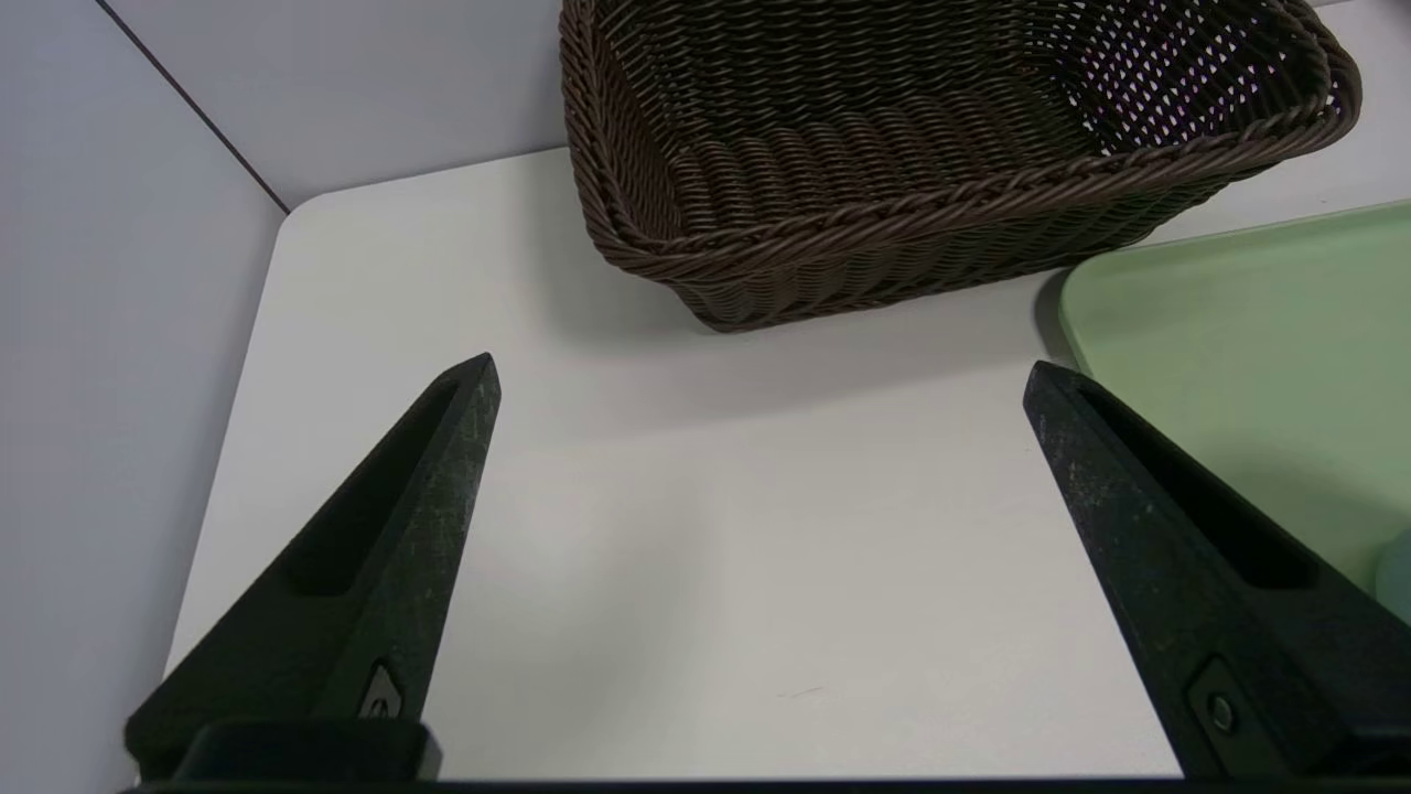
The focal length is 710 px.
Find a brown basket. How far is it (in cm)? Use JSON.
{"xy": [850, 152], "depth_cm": 39.8}
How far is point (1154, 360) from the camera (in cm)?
32.1
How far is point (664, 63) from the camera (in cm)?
38.5
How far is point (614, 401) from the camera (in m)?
0.35
